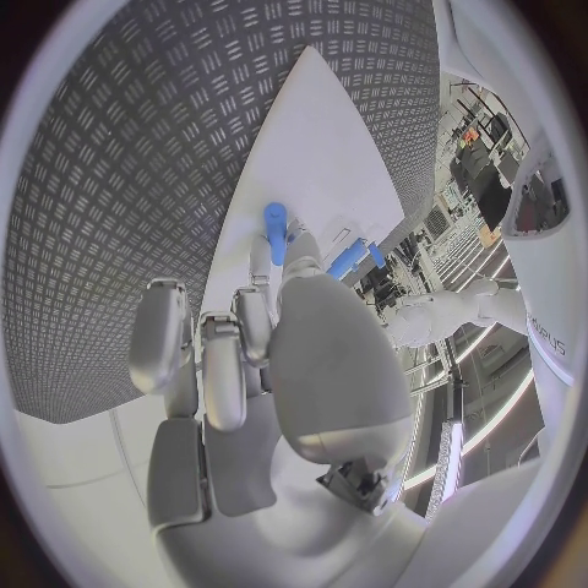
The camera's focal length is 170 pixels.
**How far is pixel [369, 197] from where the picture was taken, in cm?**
16.4 centimeters

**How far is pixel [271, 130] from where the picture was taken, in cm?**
6.8 centimeters

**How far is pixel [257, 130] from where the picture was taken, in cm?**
6.8 centimeters

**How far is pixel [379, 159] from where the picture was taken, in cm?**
12.2 centimeters

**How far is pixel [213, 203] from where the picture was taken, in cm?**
8.7 centimeters

